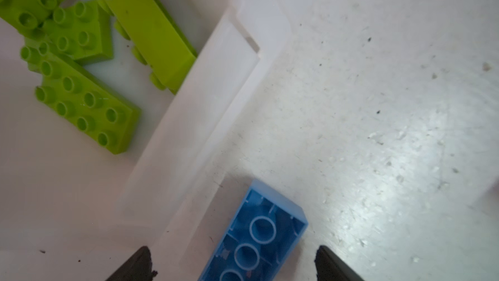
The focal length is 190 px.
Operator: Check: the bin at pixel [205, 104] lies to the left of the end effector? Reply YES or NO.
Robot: YES.
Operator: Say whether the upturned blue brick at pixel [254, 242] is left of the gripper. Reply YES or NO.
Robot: NO.
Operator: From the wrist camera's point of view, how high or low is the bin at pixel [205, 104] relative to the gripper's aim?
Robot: 6.9 centimetres up.
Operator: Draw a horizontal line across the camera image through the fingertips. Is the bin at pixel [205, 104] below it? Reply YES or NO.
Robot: NO.
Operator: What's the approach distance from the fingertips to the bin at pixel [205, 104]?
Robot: 1.7 centimetres.
